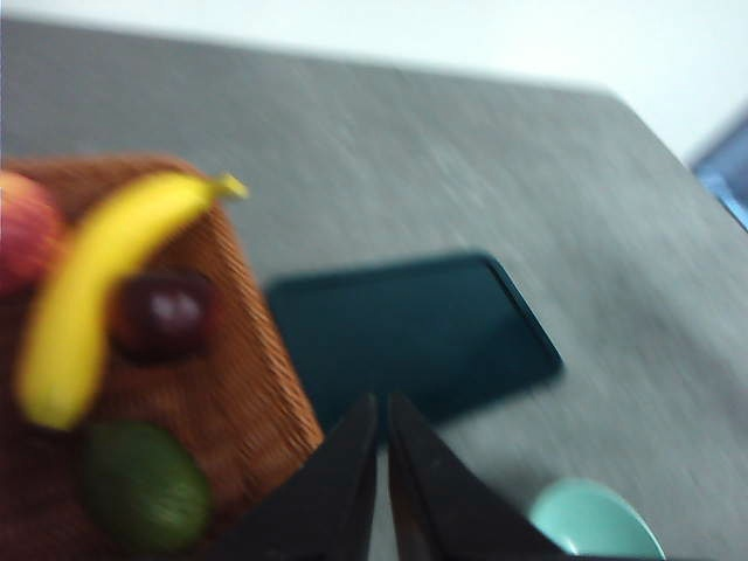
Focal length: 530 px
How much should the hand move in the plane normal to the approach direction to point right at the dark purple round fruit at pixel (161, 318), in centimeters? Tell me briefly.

Move 13.5 cm to the left and 6.3 cm down.

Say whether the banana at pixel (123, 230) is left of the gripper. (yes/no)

yes

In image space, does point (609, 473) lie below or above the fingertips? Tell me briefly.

Point (609, 473) appears below the fingertips in the 2D image.

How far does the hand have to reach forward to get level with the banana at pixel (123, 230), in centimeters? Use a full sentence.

The remaining forward travel before the fingers are even with the banana at pixel (123, 230) is 23.8 cm.

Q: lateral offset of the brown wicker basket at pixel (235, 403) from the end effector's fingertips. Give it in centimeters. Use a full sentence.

The lateral move that lines the hand up with the brown wicker basket at pixel (235, 403) is 9.9 cm to the left.

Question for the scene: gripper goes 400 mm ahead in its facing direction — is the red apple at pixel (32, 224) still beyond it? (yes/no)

no

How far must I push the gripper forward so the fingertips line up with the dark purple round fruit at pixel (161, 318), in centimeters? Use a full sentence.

In the gripper's forward direction, the gap from the tips to the dark purple round fruit at pixel (161, 318) measures 19.0 cm.

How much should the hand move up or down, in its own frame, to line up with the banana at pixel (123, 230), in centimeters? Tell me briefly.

Move the gripper 2.2 cm down.

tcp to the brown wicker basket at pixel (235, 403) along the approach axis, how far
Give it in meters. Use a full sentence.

Depth-wise, along the approach, the brown wicker basket at pixel (235, 403) lies in front of the fingers by 0.198 m.

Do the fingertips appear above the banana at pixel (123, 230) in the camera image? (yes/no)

No.

